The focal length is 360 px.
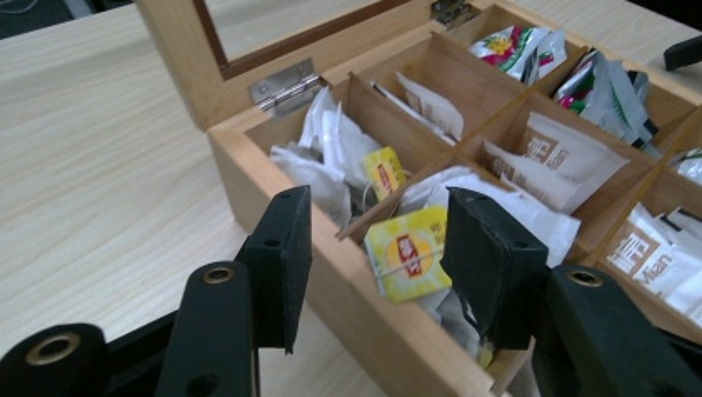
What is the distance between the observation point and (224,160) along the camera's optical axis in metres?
0.168

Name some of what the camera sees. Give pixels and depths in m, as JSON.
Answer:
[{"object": "yellow tea bag tag", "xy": [402, 252], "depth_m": 0.127}]

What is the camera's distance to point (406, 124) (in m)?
0.181

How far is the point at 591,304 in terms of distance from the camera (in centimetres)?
6.1

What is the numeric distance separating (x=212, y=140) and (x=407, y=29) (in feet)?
0.454

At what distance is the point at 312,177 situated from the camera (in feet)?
0.499

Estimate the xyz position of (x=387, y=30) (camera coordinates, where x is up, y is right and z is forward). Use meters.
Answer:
(0.099, 0.022, 0.214)

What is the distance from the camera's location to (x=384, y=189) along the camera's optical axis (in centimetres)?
17.0

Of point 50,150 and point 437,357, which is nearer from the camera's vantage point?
point 437,357

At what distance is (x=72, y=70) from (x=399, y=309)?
0.332 m

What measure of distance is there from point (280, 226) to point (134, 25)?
362 mm

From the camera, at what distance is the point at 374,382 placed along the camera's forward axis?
0.577 feet

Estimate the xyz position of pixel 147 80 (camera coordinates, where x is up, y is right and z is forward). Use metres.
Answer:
(0.096, -0.166, 0.294)

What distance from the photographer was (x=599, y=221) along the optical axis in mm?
186

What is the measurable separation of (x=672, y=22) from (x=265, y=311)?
0.566 metres

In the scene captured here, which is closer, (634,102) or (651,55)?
(634,102)

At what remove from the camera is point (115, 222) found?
0.711 feet

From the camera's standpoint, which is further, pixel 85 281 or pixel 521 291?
pixel 85 281
